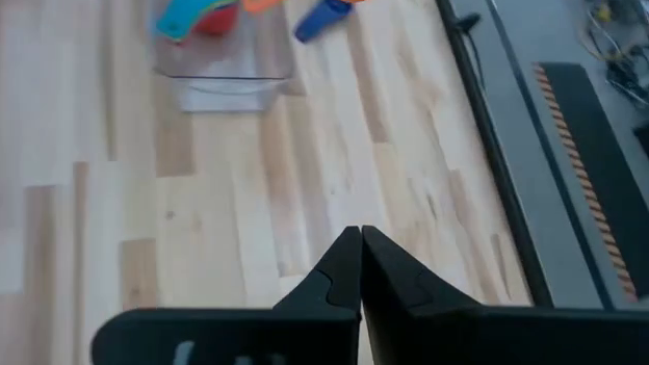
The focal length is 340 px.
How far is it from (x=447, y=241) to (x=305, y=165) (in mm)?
254

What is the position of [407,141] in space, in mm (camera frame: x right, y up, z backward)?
(138, 68, -565)

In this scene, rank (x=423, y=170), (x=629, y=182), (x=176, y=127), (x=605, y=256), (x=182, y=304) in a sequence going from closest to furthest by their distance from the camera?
1. (x=182, y=304)
2. (x=176, y=127)
3. (x=423, y=170)
4. (x=605, y=256)
5. (x=629, y=182)

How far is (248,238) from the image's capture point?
435mm

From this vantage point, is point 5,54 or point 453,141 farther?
point 453,141

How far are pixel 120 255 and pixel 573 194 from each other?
2258mm

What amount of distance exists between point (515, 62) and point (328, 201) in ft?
7.214

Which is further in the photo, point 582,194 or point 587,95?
point 587,95

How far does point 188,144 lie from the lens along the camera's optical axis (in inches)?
17.70

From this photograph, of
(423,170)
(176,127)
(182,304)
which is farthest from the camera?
(423,170)

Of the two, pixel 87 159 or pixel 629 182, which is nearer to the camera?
pixel 87 159

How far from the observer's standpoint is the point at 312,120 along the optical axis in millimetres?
521

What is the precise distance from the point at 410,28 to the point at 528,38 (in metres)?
2.132

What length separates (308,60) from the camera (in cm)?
55.5

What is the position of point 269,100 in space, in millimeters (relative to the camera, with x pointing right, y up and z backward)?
(-82, 124, -508)

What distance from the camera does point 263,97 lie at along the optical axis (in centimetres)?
50.7

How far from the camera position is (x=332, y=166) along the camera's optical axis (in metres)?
0.506

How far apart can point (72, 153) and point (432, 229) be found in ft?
1.637

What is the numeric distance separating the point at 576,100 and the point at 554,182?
0.727 metres

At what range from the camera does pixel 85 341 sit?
0.350 meters

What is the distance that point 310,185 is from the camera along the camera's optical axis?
0.486 m

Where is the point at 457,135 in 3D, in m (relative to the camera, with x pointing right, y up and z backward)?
(0.238, 0.084, -0.604)

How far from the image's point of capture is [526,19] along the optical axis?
7.665 ft
